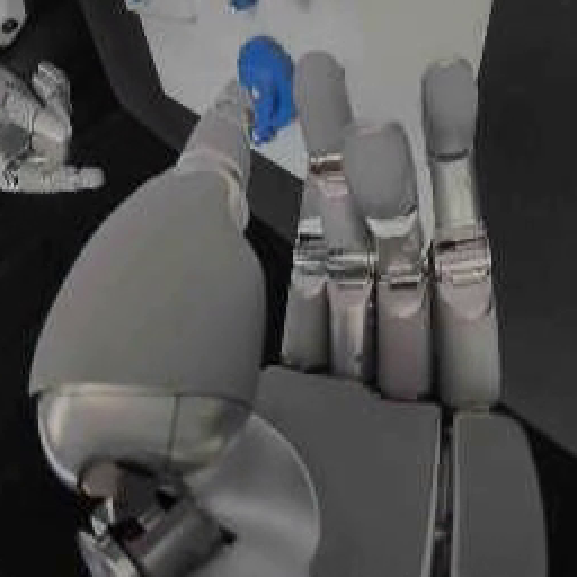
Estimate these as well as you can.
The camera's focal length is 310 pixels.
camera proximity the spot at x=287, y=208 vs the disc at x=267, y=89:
disc at x=267, y=89
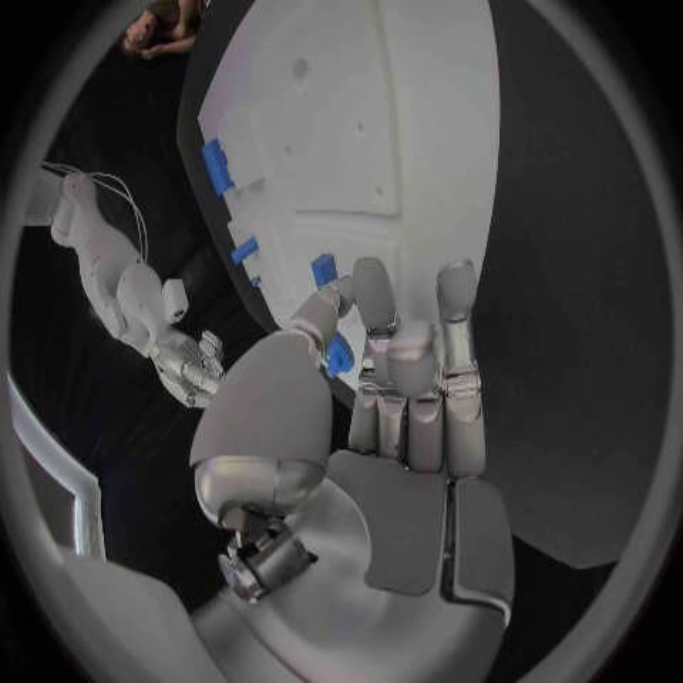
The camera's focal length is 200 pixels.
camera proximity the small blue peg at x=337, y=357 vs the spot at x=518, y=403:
spot at x=518, y=403
